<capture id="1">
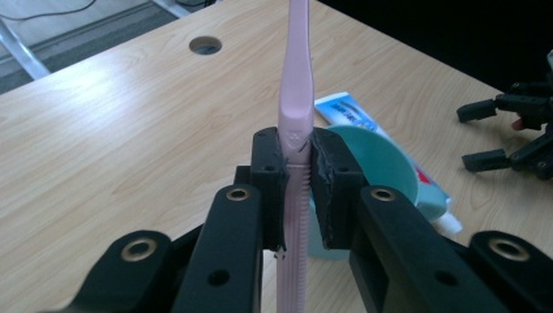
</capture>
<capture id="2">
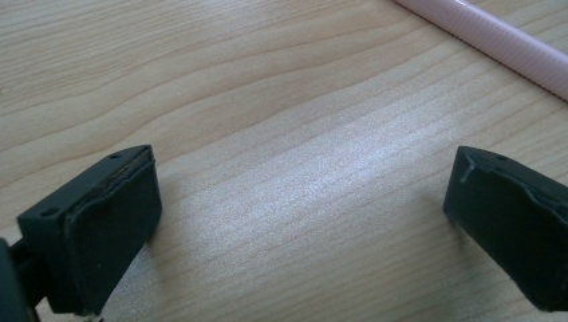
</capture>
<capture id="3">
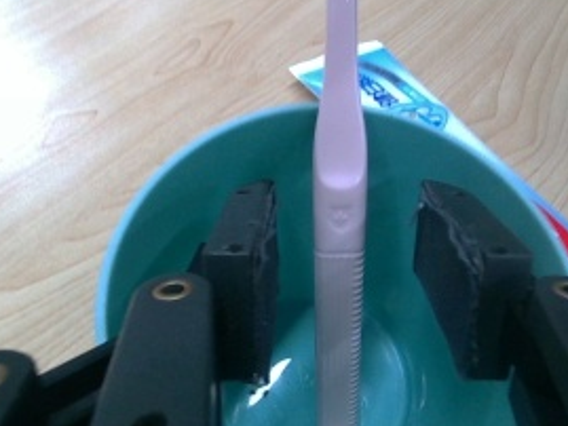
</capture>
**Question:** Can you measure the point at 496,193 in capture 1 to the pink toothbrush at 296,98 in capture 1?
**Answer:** 13.4 inches

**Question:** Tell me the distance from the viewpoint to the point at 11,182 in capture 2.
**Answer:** 3.9 inches

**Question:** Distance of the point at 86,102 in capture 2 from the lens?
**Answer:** 4.4 inches

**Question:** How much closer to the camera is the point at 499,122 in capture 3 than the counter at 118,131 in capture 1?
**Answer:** 3.2 inches

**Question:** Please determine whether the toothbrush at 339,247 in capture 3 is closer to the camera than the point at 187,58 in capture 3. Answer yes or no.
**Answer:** Yes

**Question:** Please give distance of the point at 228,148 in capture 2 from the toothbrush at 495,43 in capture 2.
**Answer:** 4.7 inches

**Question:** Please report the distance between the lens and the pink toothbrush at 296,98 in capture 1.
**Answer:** 3.5 inches

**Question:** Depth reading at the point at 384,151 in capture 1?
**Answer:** 8.8 inches

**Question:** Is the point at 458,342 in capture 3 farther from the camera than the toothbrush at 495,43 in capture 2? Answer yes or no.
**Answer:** No

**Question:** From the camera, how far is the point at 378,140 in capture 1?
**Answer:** 8.7 inches

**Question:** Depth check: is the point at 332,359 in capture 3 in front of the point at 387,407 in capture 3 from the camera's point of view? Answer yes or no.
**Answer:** Yes

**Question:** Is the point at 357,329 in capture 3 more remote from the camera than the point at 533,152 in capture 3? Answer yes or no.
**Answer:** No

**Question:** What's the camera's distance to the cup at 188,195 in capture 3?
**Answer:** 4.2 inches

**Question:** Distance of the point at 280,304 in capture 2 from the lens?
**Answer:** 3.4 inches

